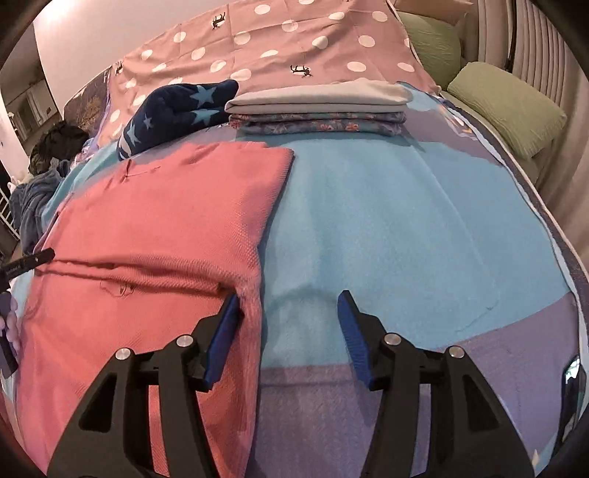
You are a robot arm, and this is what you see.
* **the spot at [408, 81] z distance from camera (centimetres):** 56.5
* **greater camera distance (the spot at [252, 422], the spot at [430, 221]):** spot at [430, 221]
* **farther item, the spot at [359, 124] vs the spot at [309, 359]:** spot at [359, 124]
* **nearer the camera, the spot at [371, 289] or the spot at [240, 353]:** spot at [240, 353]
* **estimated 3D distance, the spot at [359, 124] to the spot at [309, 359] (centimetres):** 25.2
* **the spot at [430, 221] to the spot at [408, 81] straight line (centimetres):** 73.4
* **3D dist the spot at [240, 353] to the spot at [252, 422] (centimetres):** 3.8
